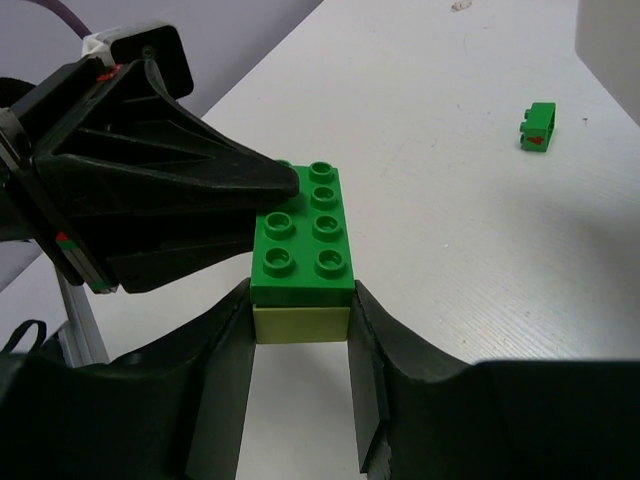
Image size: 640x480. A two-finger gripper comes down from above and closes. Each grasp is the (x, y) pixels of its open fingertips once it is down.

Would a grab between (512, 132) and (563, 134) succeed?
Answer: Yes

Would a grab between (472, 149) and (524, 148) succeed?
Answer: No

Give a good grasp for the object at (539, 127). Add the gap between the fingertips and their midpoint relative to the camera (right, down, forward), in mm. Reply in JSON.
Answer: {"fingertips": [[511, 132], [564, 135]], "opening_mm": 46, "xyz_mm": [207, -107, 370]}

